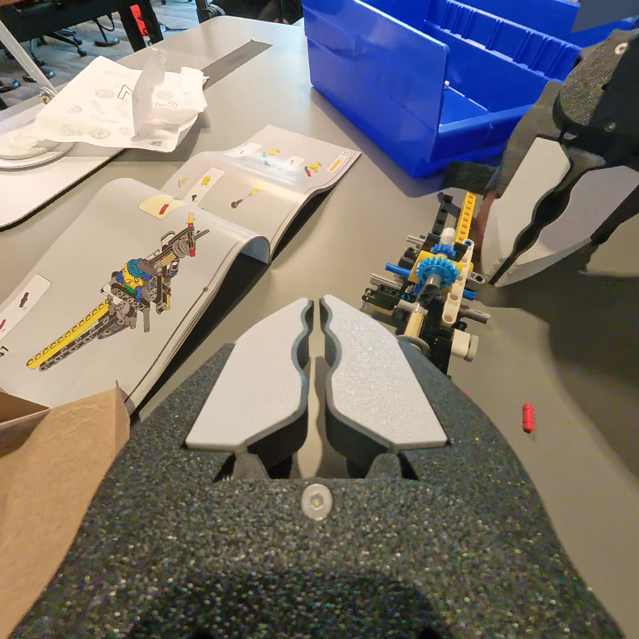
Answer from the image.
In this picture, how far from the camera is the open instruction booklet at (x=138, y=259)? Reply in plain English.
Answer:
The open instruction booklet at (x=138, y=259) has a depth from the camera of 18.1 cm.
Which sits further from the lens, the loose red pin at (x=528, y=417) or the grey table at (x=363, y=214)? Reply in plain English.
Answer:
Of the grey table at (x=363, y=214) and the loose red pin at (x=528, y=417), the more remote from the camera is the grey table.
Do you think point (x=58, y=443) or the blue parts bin at (x=397, y=86) is closer to the camera? Reply in plain English.
Answer:
For point (x=58, y=443) versus the blue parts bin at (x=397, y=86), closer to the camera is point (x=58, y=443).
What's farther from the viewpoint: the partly built lego assembly at (x=432, y=287) or point (x=418, y=50)? Reply in plain English.
Answer:
As for the partly built lego assembly at (x=432, y=287) and point (x=418, y=50), the farther away is point (x=418, y=50).
Compute the norm of the vector from the blue parts bin at (x=397, y=86) to point (x=486, y=562). Reply in plain English.
Answer:
The actual distance between the blue parts bin at (x=397, y=86) and point (x=486, y=562) is close to 32.7 cm.
Tell me how far into the scene point (x=497, y=118) sits, measured from the camera. Reply in plain English.
Answer:
The estimated depth of point (x=497, y=118) from the camera is 24.7 cm.
how far behind point (x=7, y=611), depth-wise, is point (x=144, y=255)? Reply in plain English.
Answer:
The distance from the camera to point (x=144, y=255) exceeds that to point (x=7, y=611) by 7.1 cm.
quick check: point (x=27, y=213) or point (x=486, y=562) closer to cam? Reply in plain English.
Answer:
Of point (x=486, y=562) and point (x=27, y=213), the one nearer the lens is point (x=486, y=562).
